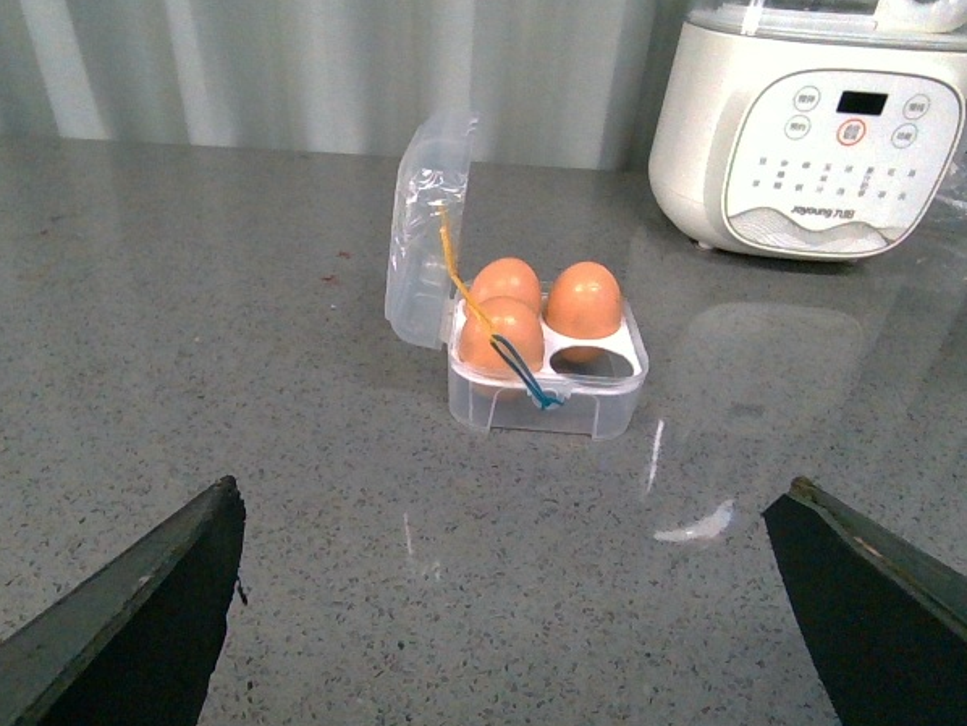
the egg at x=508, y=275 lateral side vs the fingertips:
Right.
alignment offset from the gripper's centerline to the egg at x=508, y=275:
Right: 0.02 metres and down: 0.06 metres.
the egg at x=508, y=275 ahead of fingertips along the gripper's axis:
0.25 metres.
